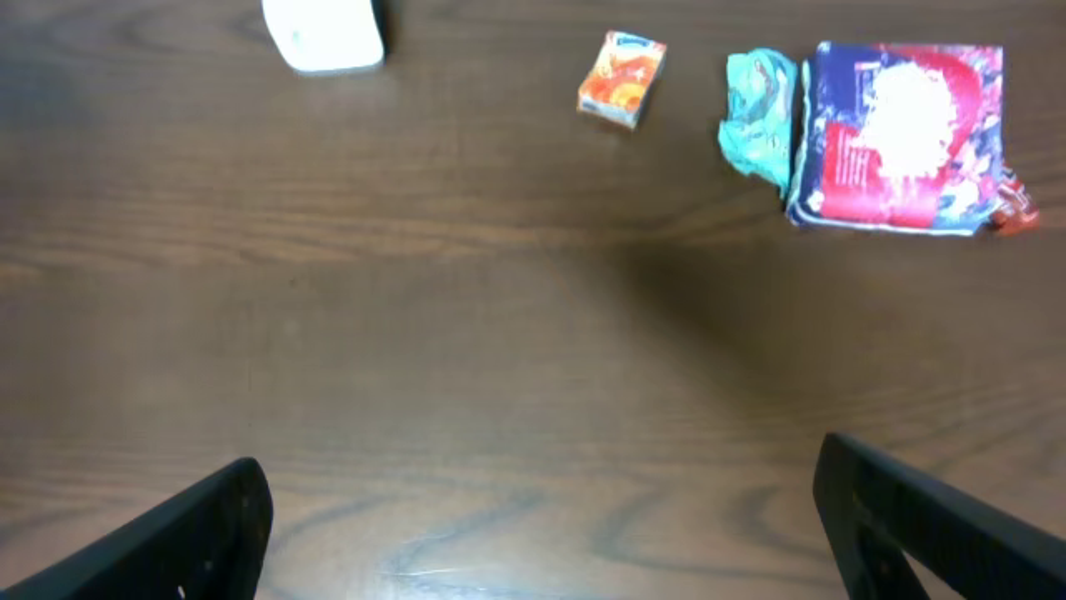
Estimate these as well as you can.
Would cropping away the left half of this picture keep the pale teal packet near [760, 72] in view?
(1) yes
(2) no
1
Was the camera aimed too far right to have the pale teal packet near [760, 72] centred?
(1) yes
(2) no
2
